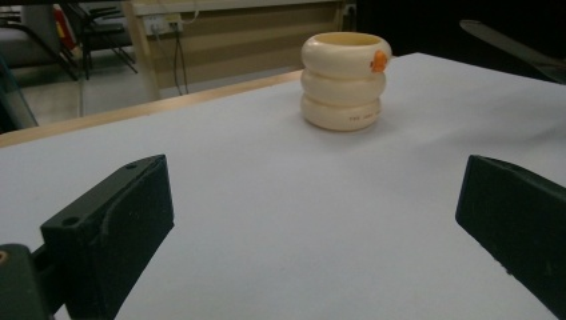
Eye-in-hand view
Input: Jaw opening for the cream ribbed cup?
A. 10 cm
B. 5 cm
C. 3 cm
Output: A
Input: What's the distance to the cream ribbed cup from the camera position?
A. 19 cm
B. 55 cm
C. 32 cm
D. 11 cm
Output: C
